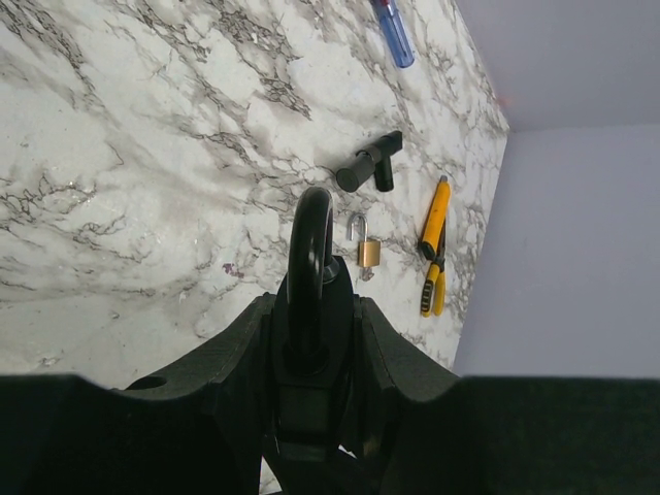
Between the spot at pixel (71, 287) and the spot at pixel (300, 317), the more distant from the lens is the spot at pixel (71, 287).
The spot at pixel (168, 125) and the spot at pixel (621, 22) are 64.8 cm apart.
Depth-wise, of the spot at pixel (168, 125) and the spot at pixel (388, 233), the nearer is the spot at pixel (168, 125).
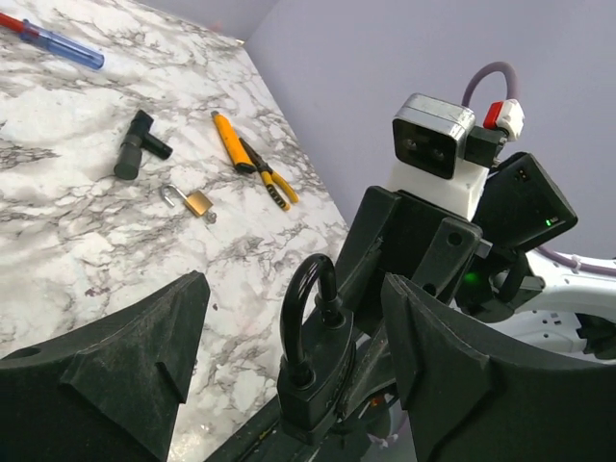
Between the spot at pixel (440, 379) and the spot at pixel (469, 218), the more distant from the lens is the spot at pixel (469, 218).
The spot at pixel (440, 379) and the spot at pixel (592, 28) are 78.4 cm apart.
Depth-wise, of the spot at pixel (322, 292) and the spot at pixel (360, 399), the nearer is the spot at pixel (322, 292).
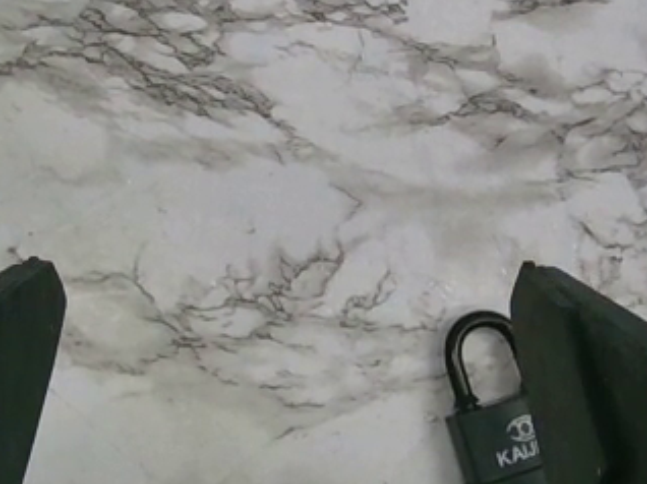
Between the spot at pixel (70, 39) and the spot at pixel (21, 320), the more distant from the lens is the spot at pixel (70, 39).
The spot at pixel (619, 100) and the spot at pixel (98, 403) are 30.7 cm apart.
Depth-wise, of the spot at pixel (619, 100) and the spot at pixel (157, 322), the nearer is the spot at pixel (157, 322).
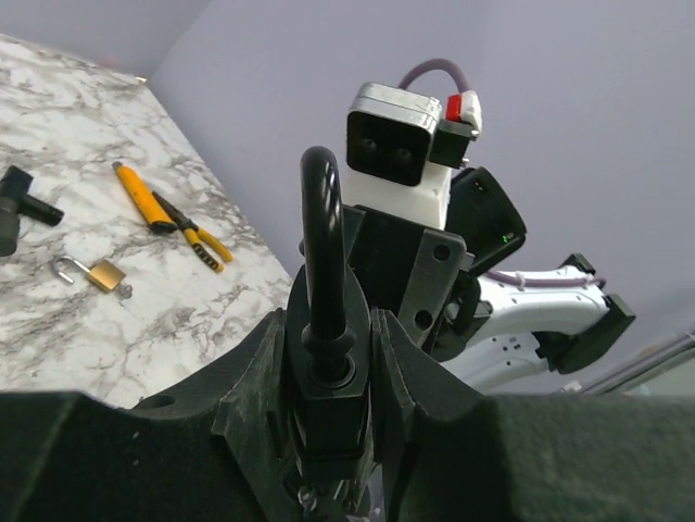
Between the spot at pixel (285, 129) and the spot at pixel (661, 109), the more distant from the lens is the spot at pixel (285, 129).
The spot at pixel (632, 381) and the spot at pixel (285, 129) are 78.7 cm apart.
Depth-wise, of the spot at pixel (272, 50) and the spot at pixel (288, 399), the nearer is the spot at pixel (288, 399).
